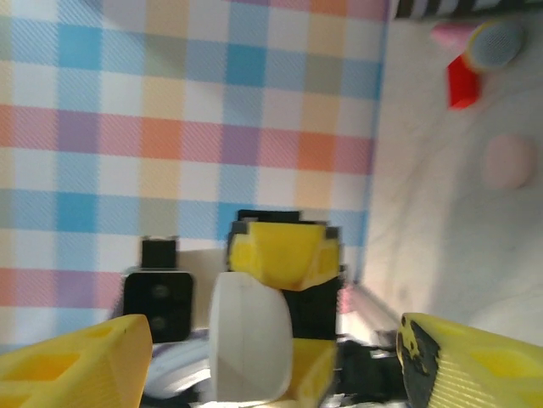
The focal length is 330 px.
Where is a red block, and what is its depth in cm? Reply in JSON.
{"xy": [462, 85], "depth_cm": 43.1}
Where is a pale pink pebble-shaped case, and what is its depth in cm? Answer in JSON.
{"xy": [509, 162], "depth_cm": 35.0}
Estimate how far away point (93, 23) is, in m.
0.69
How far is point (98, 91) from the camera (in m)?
0.71
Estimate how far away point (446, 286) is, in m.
0.47
